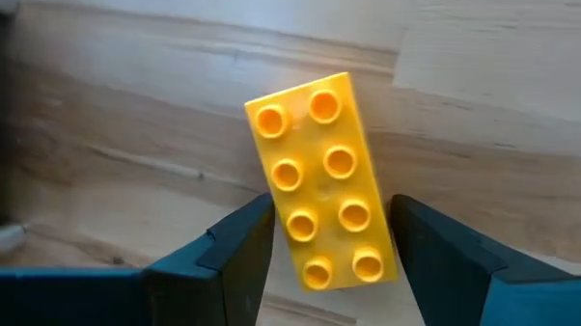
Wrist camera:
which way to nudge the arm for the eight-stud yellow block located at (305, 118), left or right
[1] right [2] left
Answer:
2
